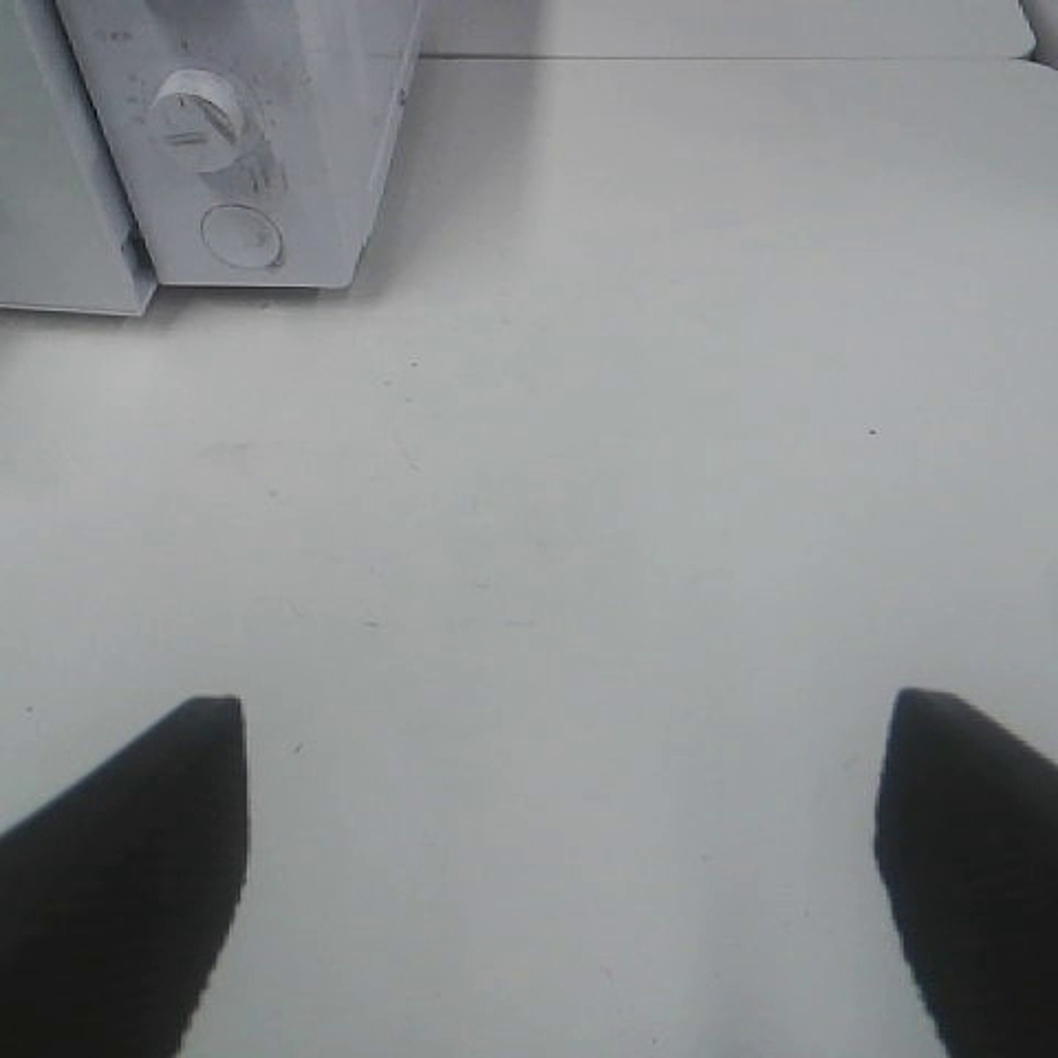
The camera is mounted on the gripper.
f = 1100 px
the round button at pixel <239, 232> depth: 50 centimetres.
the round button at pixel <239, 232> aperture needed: 4 centimetres.
